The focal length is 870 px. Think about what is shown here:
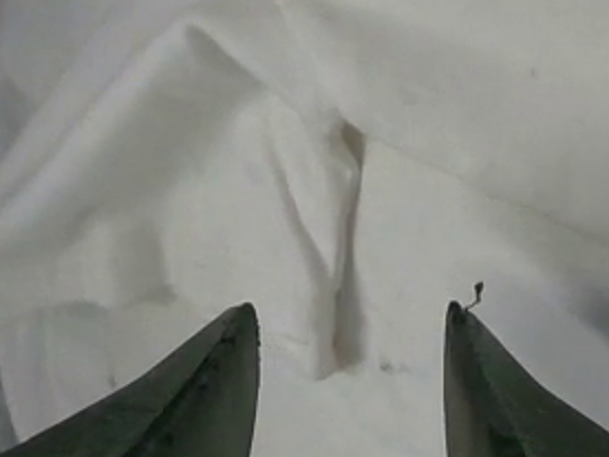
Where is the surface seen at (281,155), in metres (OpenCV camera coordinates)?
(-0.005, -0.017, 0.208)

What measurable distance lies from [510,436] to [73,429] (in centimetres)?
4.6

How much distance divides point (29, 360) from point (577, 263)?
1.024ft

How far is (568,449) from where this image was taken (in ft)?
0.275

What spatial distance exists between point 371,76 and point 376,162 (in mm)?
18

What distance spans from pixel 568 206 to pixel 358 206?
0.186ft

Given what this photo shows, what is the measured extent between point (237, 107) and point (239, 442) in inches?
4.03

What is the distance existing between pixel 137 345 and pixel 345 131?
0.150m

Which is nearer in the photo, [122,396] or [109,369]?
[122,396]

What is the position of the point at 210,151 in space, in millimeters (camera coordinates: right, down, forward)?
(-24, -20, 228)

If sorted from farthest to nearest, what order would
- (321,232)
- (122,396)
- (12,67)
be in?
(12,67) → (321,232) → (122,396)

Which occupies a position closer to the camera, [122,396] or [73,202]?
[122,396]

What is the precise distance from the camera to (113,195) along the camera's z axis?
254 millimetres

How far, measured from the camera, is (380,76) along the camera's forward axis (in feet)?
0.566

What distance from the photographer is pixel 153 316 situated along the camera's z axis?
0.951 ft

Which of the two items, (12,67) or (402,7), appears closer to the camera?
(402,7)

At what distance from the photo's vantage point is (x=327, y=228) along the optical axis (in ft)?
0.658

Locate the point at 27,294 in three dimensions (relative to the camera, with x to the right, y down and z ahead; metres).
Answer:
(-0.093, 0.022, 0.300)

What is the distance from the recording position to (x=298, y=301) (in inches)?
8.55

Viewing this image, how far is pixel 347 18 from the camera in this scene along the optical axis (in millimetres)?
175

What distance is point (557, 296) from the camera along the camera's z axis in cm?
15.3

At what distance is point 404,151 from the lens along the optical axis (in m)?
0.174

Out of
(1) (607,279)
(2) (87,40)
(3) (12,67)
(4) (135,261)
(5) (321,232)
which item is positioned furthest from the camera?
(3) (12,67)
